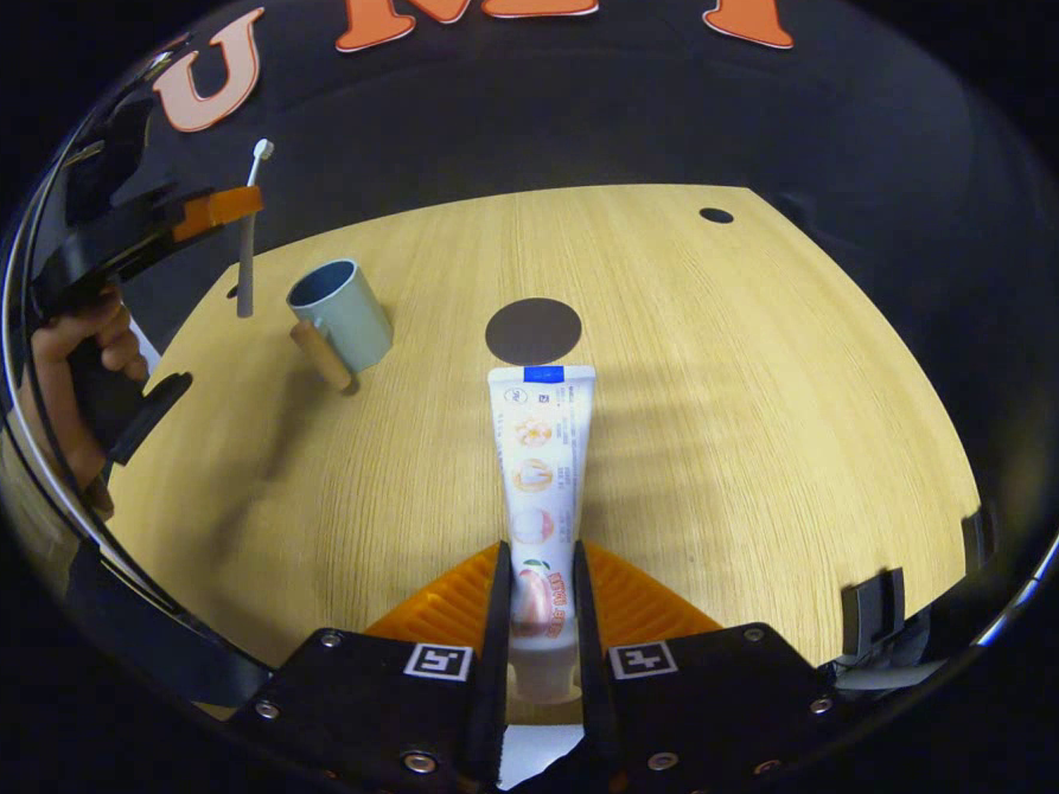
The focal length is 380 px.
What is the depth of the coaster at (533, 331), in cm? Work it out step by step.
Real size ≈ 9.3 cm
Edges: (485, 331), (581, 331)
Size in the image = 581 − 485 = 96 px
Distance = focal length × real size / size in the image = 380 × 9.3 / 96 = 36.8 cm
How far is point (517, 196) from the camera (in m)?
0.589
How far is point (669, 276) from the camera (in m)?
0.395
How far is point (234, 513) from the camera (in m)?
0.259
